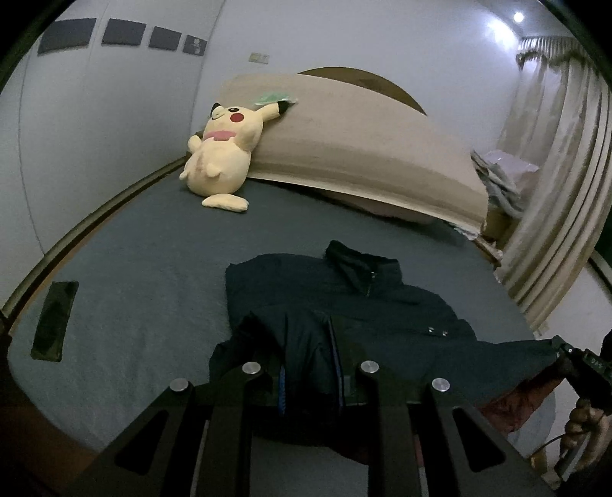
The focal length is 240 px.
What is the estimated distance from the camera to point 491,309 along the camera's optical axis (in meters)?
0.58

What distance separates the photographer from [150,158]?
1.17 meters

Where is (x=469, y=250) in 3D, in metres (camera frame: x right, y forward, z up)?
(0.797, 0.937, 0.063)

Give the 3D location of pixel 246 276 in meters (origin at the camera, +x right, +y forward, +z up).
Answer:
(-0.097, 0.373, -0.021)

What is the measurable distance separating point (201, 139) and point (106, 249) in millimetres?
441

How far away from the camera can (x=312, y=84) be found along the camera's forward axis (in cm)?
68.5

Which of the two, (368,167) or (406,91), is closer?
(368,167)

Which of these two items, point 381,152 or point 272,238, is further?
point 381,152

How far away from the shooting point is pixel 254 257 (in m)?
0.42

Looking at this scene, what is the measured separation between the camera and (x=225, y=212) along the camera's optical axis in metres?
0.54

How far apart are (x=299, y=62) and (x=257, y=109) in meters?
1.18

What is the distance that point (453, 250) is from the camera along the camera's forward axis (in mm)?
850

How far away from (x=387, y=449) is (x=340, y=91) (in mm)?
955

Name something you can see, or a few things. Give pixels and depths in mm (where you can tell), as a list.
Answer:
- yellow plush toy (218, 161): 504 mm
- dark phone (54, 321)
- dark navy jacket (344, 291): 400 mm
- long beige pillow (363, 153): 658 mm
- grey-blue bed sheet (145, 268): 339 mm

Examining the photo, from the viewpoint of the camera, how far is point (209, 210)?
53.3cm

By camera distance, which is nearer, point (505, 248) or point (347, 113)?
point (347, 113)

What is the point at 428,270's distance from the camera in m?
0.63

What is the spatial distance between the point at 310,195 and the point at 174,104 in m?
1.31
